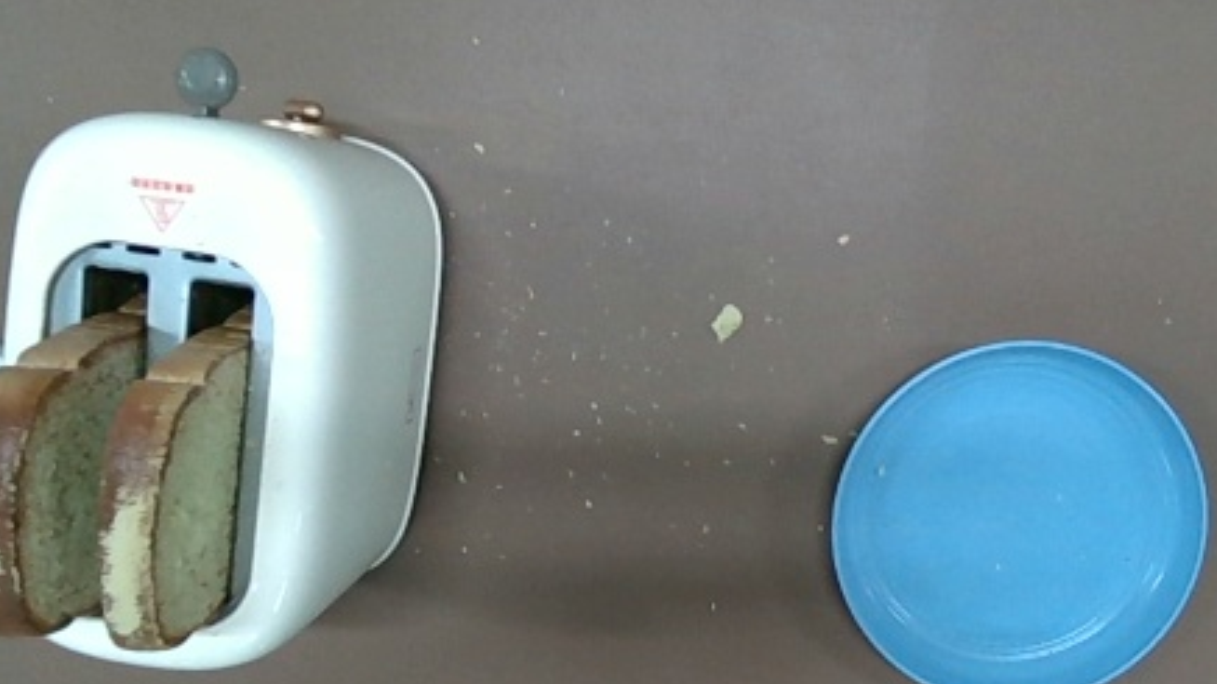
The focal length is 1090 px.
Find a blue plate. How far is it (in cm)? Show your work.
Position in the image: (1020, 520)
Endpoints: (830, 523), (1207, 523)
Span in the image = 1207 - 830 = 377 px
Physical span: about 20.0 cm
Distance = focal length * physical span / span in the image = 1090 * 20.0 / 377 = 57.8 cm
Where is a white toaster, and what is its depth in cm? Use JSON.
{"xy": [330, 322], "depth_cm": 42.5}
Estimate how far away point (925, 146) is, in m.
0.567
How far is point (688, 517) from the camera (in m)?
0.592
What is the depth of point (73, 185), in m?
0.409
